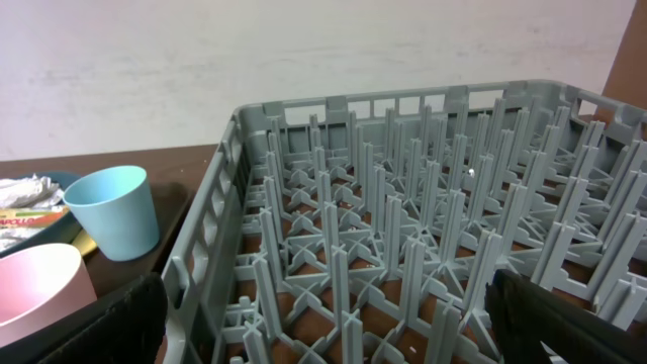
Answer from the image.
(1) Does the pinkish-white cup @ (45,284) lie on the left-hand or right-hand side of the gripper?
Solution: left
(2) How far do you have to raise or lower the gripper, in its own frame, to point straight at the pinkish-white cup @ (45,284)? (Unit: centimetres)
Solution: 10.7 down
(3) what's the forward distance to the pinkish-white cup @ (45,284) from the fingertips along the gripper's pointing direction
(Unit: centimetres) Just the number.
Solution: 12.2
